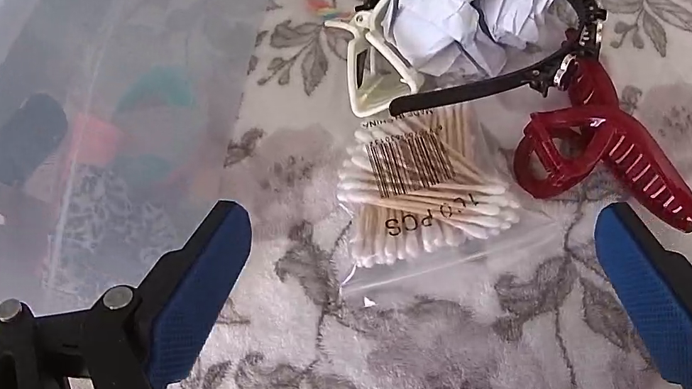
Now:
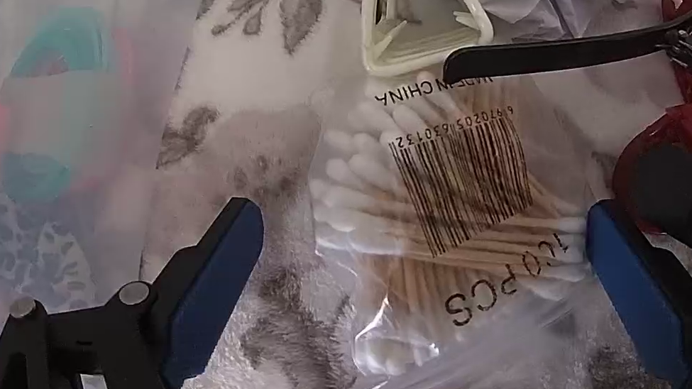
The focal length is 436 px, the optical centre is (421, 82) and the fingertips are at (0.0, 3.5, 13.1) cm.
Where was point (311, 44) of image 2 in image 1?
[321, 89]
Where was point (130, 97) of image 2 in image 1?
[202, 123]
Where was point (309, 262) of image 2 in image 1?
[319, 215]
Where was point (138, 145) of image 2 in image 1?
[210, 153]
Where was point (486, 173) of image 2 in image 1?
[422, 160]
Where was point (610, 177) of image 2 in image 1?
[511, 161]
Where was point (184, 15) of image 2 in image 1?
[238, 71]
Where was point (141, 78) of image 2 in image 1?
[209, 111]
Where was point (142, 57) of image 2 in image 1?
[210, 98]
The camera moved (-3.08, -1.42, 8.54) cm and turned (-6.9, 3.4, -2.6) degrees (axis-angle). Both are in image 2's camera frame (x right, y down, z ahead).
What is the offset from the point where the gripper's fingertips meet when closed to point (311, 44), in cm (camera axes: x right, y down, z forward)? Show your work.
In image 1: (321, 89)
Lens distortion: small
With the camera's turn undone = (321, 89) rotated by (6.9, -3.4, 2.6) degrees = (294, 31)
Shift in x = 294 - 311 = -17 px
Pixels from centre = 294 - 421 = -127 px
Depth = (focal length × move right - pixels from centre × move ahead) / shift = (436 × (-3.08) - (-127) × 8.54) / (-17) = (-1342.88 - (-1084.58)) / (-17) = -258.3 / (-17) = 15.2 cm
Right of the camera ≈ -4.0 cm
Down from the camera ≈ -1.4 cm
Offset = (right, down, depth) - fingertips = (-4.0, -1.4, 15.2) - (0.0, 3.5, 13.1) = (-4.0, -4.9, 2.1) cm
If I closed now, would that point be between the fingertips? no
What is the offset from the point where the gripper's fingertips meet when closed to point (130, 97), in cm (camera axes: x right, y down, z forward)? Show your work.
In image 1: (202, 123)
Lens distortion: too large to triangulate
Estimated depth ≈ 11.3 cm
Right of the camera ≈ -9.0 cm
Down from the camera ≈ 0.5 cm
Offset = (right, down, depth) - fingertips = (-9.0, 0.5, 11.3) - (0.0, 3.5, 13.1) = (-9.0, -3.0, -1.8) cm
If I closed now, would that point be between the fingertips? no
